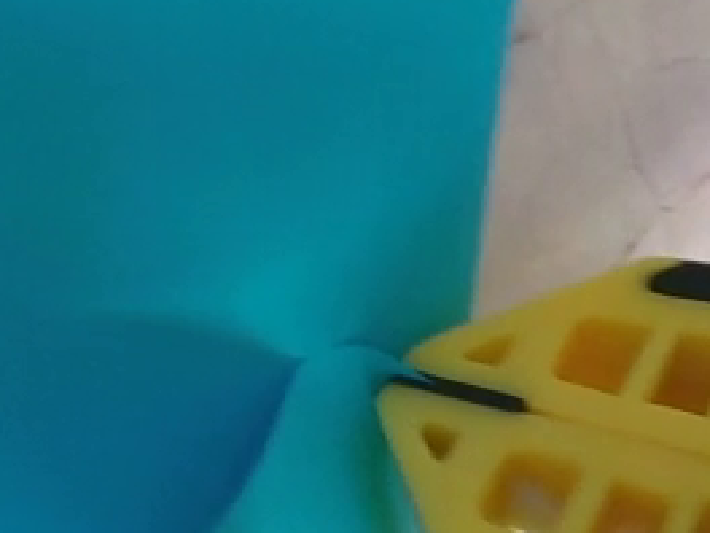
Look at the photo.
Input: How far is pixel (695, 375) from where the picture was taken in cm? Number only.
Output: 12.3
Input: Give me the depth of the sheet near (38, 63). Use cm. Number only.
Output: 9.3
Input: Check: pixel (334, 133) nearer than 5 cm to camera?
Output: No.
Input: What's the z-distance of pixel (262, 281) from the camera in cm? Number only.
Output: 12.0
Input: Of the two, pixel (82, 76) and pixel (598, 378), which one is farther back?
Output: pixel (598, 378)
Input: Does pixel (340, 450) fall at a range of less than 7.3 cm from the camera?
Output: No.
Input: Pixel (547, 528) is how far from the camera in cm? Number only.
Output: 12.4
